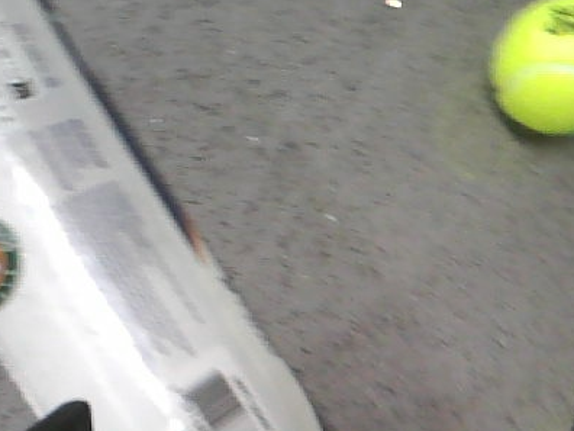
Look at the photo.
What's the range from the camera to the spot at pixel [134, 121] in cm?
31.8 cm
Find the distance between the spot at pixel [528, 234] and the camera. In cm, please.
35.5 cm
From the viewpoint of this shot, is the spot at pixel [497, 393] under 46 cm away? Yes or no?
yes
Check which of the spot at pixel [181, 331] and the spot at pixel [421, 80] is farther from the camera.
the spot at pixel [421, 80]
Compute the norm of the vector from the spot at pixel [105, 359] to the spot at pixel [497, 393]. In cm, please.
18.8 cm
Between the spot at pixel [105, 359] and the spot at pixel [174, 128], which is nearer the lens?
the spot at pixel [105, 359]
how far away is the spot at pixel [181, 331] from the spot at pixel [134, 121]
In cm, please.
13.1 cm
